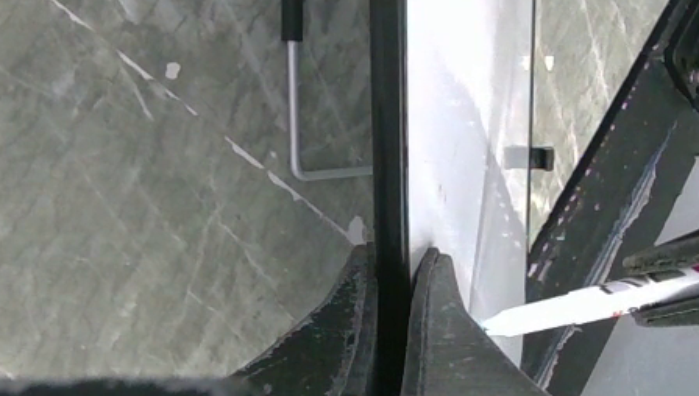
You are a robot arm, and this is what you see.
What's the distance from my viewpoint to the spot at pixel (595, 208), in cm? I'd say 47.6 cm.
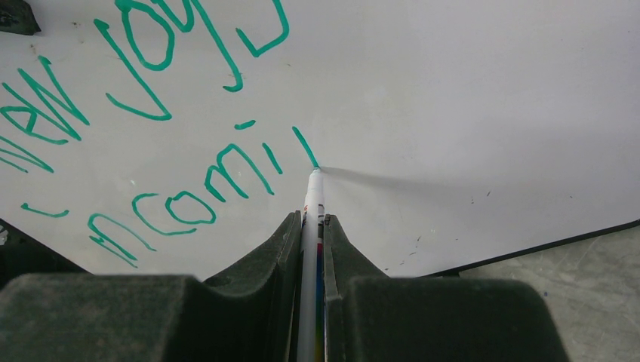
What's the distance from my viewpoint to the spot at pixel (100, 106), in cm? I'd say 17.2 cm.
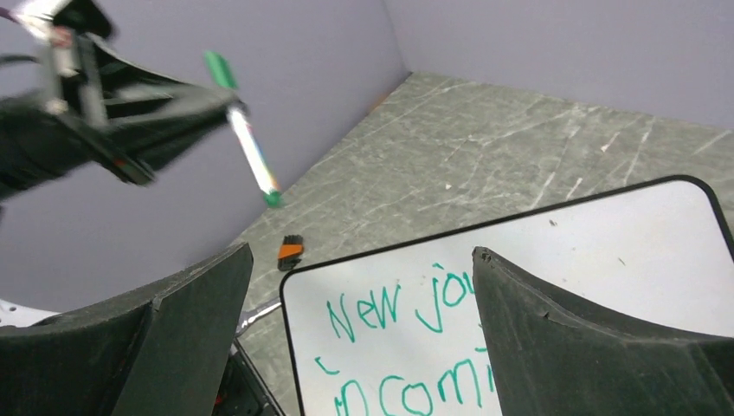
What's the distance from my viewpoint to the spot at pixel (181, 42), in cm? I'd say 63.7 cm.
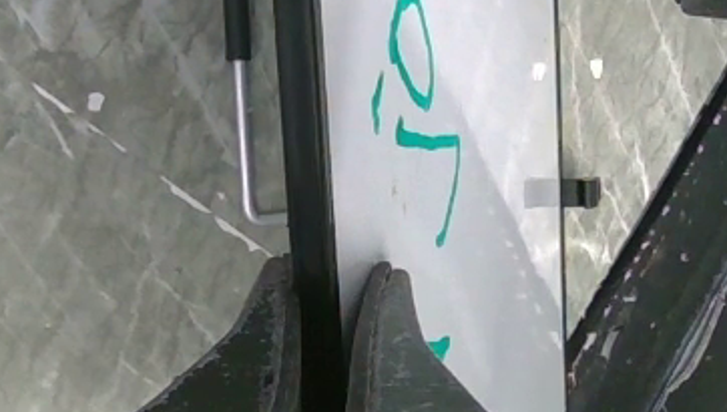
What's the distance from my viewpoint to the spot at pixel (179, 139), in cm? I'd say 34.0 cm.
